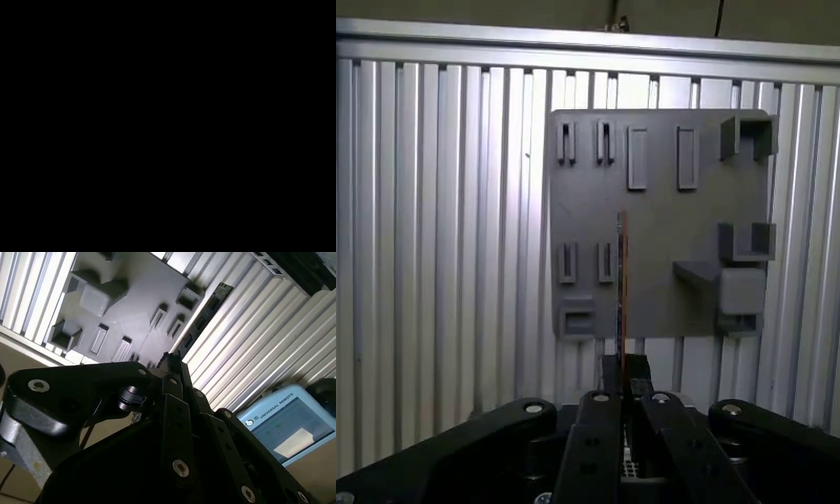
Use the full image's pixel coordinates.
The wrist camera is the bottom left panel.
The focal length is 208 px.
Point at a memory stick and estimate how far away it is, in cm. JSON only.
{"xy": [206, 311], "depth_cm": 15.4}
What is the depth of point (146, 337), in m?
0.39
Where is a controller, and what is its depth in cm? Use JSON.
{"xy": [289, 425], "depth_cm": 45.4}
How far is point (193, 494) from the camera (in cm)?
6.3
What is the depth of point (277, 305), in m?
0.36
